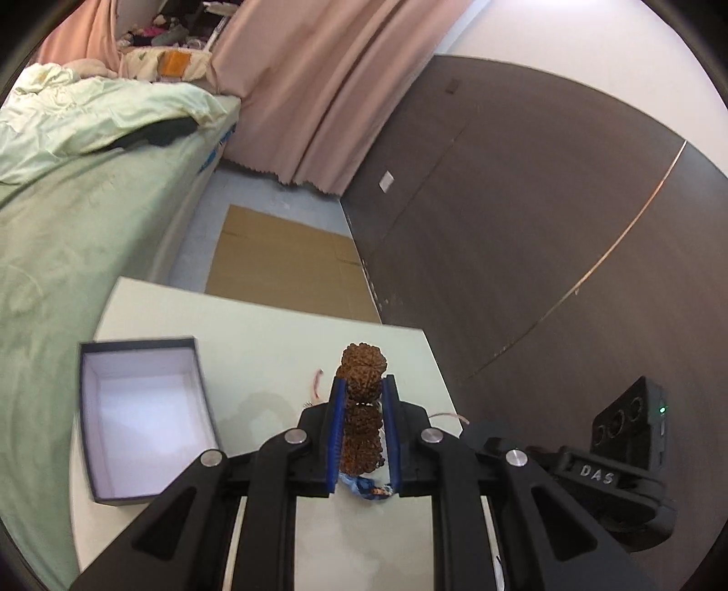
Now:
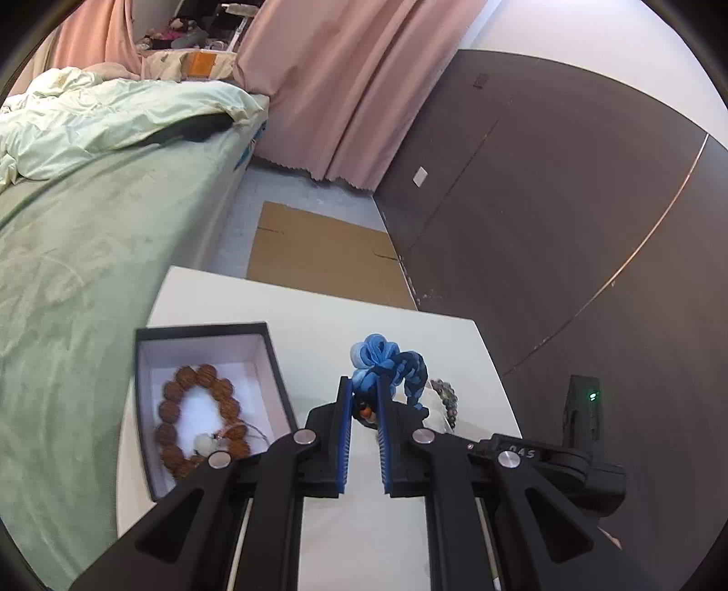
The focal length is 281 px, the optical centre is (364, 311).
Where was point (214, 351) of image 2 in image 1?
[151, 364]
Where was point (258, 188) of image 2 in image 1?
[225, 191]
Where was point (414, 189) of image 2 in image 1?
[379, 194]
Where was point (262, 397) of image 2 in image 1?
[197, 409]
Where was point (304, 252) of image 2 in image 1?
[266, 257]
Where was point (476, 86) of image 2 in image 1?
[448, 91]
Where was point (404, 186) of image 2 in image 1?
[370, 190]
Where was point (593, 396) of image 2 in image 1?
moved
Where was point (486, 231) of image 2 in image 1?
[449, 237]
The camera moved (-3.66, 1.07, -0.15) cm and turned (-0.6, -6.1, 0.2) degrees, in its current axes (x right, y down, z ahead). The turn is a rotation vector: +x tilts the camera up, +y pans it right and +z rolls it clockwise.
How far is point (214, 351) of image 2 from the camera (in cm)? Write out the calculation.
Match in image 1: (151, 364)
Lens distortion: too large to triangulate
Estimated depth ~ 20.2 cm
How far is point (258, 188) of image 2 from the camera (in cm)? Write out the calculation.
Match in image 1: (225, 191)
Lens distortion: too large to triangulate
Estimated depth ~ 130.0 cm
